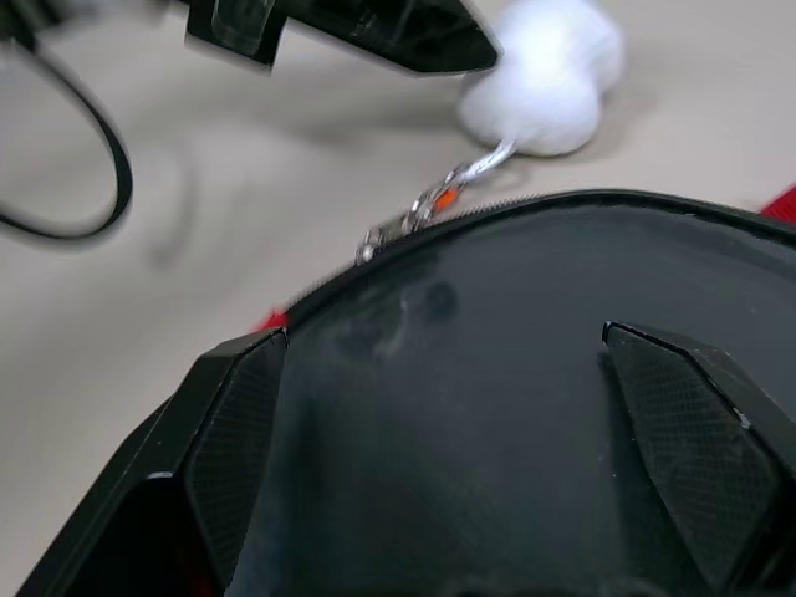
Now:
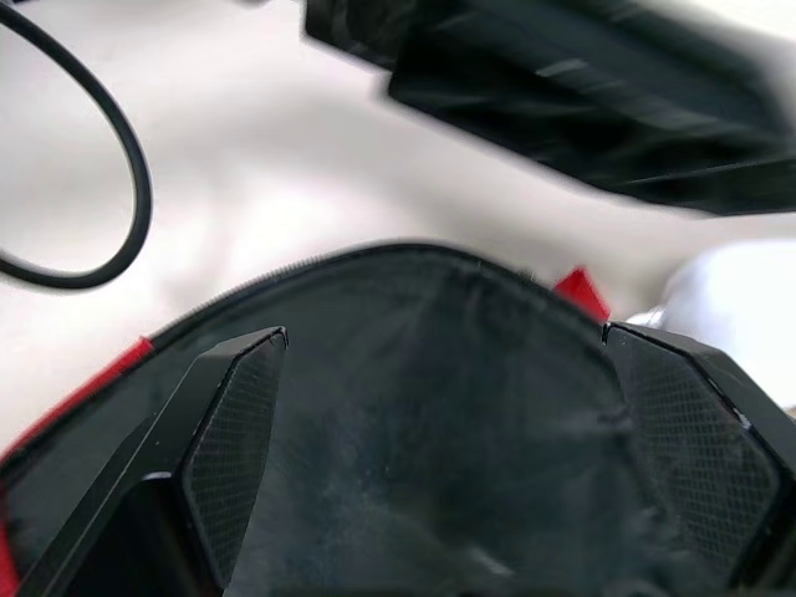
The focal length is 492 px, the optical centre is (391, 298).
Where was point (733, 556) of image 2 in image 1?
on the gripper
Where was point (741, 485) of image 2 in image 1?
on the gripper
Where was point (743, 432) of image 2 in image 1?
on the gripper
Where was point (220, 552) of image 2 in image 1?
on the gripper
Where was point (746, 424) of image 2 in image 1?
on the gripper
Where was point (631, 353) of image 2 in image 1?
on the gripper
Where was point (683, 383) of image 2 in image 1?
on the gripper
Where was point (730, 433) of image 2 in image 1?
on the gripper
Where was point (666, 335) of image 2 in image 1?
on the gripper
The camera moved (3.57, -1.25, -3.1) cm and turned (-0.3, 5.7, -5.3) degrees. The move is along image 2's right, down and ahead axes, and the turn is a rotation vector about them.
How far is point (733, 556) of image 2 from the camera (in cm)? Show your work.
In image 1: it moves with the camera, so can't triangulate
Estimated depth ≈ 6.4 cm
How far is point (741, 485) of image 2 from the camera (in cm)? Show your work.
In image 1: it moves with the camera, so can't triangulate
Estimated depth ≈ 6.2 cm
